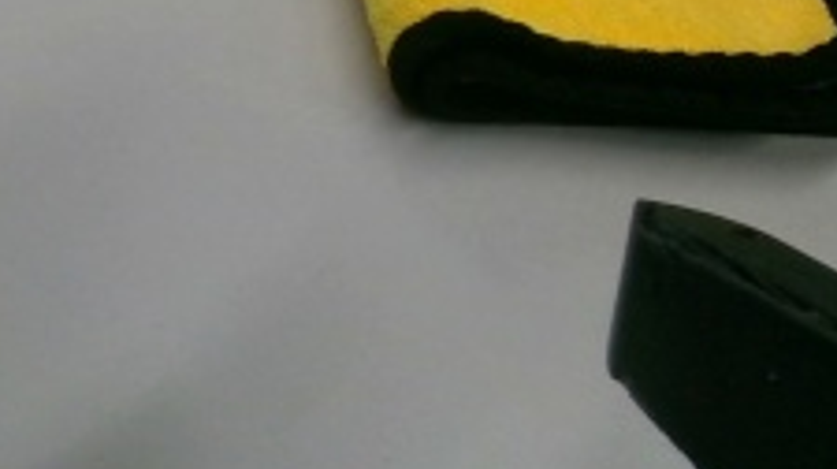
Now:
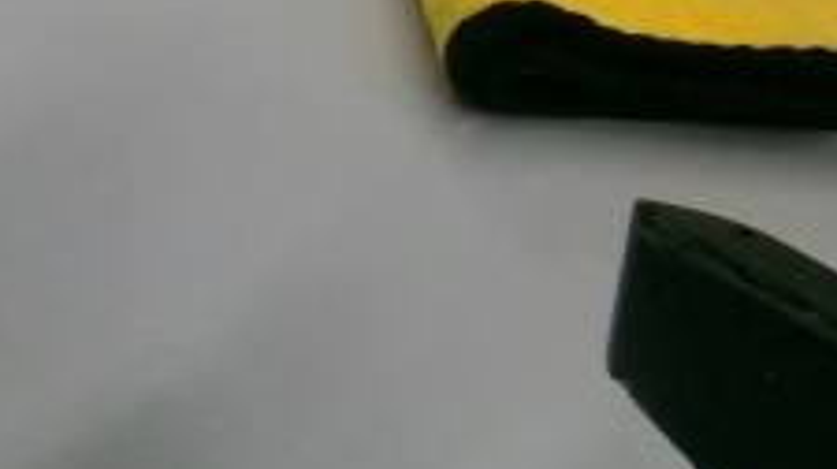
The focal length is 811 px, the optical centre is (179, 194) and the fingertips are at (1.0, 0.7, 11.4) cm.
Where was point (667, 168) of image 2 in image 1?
[607, 173]
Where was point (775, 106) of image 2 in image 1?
[709, 110]
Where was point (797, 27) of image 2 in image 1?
[729, 33]
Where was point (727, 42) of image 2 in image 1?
[662, 49]
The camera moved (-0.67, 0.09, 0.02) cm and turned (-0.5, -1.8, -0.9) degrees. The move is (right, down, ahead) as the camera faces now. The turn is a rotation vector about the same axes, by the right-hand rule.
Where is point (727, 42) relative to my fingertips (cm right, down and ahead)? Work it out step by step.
Match in image 1: (662, 49)
Lens distortion: small
Without the rotation = (662, 49) rotated by (0.5, 1.8, 0.9) degrees = (700, 47)
Disparity in x = 700 - 727 = -27 px
Pixels from centre = 700 - 179 = 521 px
Depth = (focal length · move right - pixels from centre · move ahead) / disparity = (811 · (-0.67) - 521 · 0.02) / (-27) = (-543.37 - 10.42) / (-27) = -553.79 / (-27) = 20.5 cm
Right of the camera ≈ 14.0 cm
Down from the camera ≈ -3.9 cm
From the fingertips = (right, down, depth) - fingertips = (14.0, -3.9, 20.5) - (1.0, 0.7, 11.4) = (13.0, -4.6, 9.1) cm
Between the fingers? no
